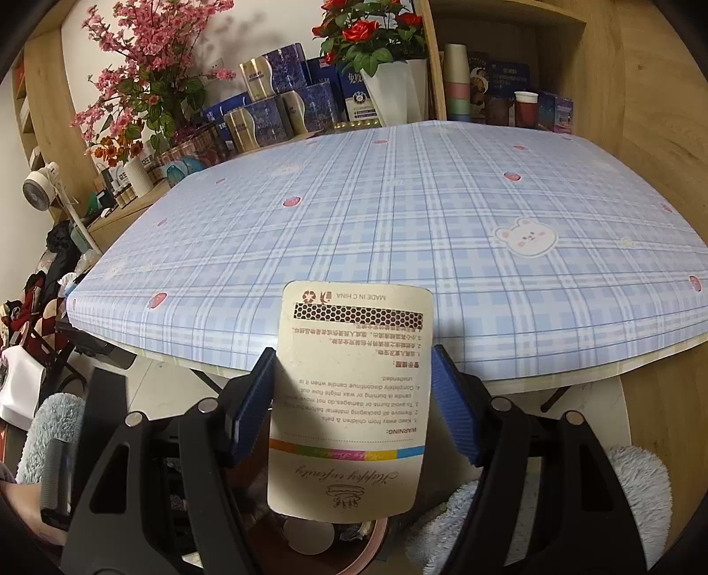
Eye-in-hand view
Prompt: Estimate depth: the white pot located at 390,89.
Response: 51.6 cm.

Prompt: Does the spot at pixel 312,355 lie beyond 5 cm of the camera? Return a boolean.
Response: True

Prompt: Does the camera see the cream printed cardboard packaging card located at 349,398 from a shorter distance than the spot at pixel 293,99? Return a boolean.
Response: True

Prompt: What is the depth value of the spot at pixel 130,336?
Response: 23.9 cm.

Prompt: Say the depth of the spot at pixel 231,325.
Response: 20.4 cm.

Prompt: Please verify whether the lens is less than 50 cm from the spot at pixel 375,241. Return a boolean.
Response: True

